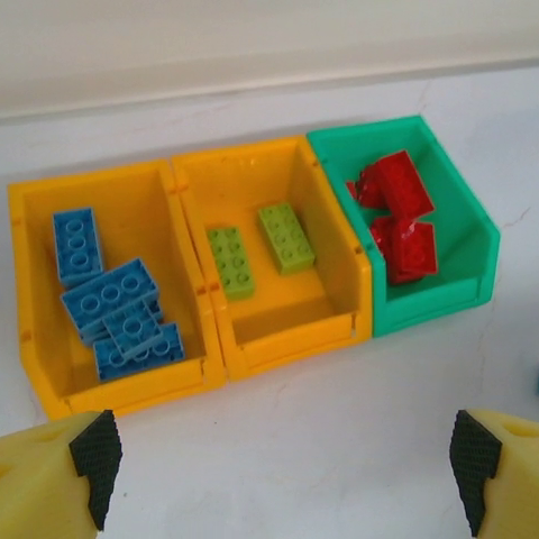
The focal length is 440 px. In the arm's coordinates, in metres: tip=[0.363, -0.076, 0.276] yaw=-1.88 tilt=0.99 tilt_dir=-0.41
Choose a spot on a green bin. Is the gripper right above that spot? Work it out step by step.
Green bin: at (432, 297)
Going straight down, the gripper lands at: (234, 500)
Gap right in the image ≈ 0.157 m
Gap up in the image ≈ 0.148 m
Image right, in the arm's axes = (cos(yaw), sin(yaw)) = (cos(-1.88), sin(-1.88)) = (-0.304, -0.953)
Image up, in the arm's axes = (-sin(yaw), cos(yaw)) = (0.953, -0.304)
Move = gap right · image right + gap up · image up = 0.157 · (-0.304, -0.953) + 0.148 · (0.953, -0.304) = (0.093, -0.195) m
Goal = tip + move = (0.363, -0.076) + (0.093, -0.195) = (0.456, -0.271) m
Distance to move = √(0.093² + (-0.195)²) = 0.216 m
Lined up (within 0.02 m)? 0.216 ≥ 0.02, so no
